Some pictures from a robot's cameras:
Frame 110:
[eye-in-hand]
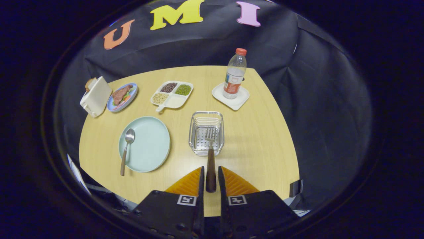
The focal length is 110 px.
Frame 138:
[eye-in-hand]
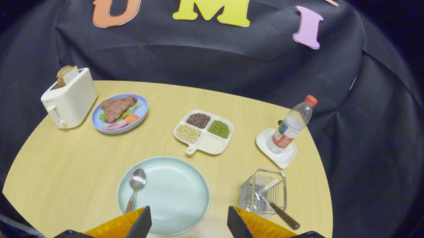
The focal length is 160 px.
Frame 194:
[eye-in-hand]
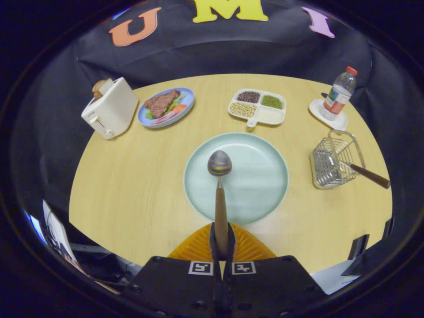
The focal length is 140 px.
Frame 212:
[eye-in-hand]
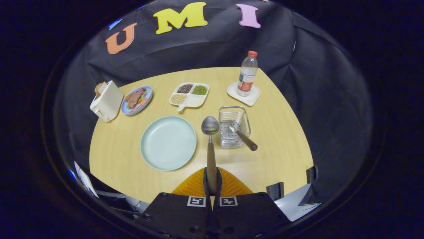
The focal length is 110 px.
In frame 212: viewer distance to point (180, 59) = 582 millimeters
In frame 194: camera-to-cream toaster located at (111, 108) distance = 311 millimeters
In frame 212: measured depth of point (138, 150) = 303 millimeters
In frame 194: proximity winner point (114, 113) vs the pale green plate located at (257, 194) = The pale green plate located at (257, 194)
